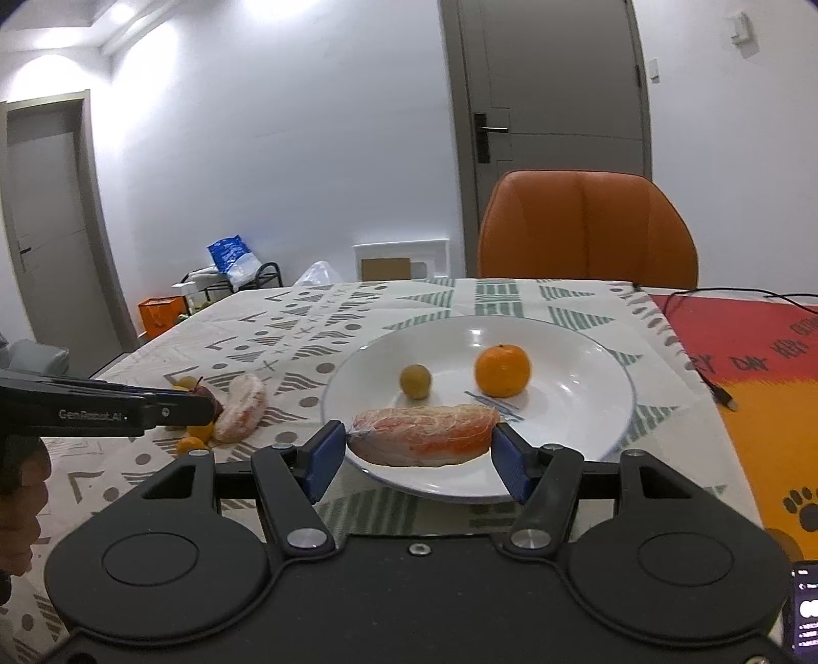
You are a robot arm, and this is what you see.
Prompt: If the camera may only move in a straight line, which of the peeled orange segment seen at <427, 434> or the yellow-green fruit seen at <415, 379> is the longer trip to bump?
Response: The yellow-green fruit

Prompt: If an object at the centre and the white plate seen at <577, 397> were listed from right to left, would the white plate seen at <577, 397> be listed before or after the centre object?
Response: Before

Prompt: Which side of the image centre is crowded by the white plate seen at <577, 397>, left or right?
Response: Right

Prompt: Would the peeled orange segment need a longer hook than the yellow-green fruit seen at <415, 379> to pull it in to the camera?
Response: No

